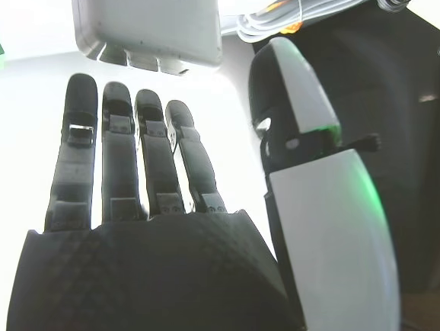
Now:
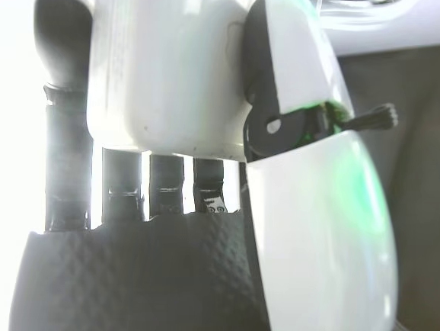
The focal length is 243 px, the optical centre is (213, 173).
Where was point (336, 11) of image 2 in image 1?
[317, 3]
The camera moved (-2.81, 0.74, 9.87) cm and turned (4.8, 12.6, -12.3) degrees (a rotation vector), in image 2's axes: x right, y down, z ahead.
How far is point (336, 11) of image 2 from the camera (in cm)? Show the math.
In image 1: (317, 3)
Lens distortion: too large to triangulate
Estimated depth ~ 25.4 cm
